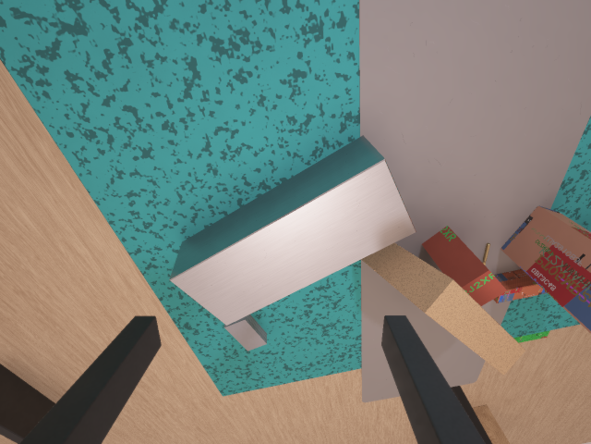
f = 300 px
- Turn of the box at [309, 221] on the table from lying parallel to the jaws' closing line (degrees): 30°
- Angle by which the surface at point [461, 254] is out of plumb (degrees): 0°
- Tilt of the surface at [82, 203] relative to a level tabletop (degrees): 0°
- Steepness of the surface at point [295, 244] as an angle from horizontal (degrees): 0°
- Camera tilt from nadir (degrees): 35°
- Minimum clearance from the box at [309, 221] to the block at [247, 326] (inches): 1.7 inches
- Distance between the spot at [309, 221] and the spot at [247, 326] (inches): 7.5 inches
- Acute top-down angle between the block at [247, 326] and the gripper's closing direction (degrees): 67°
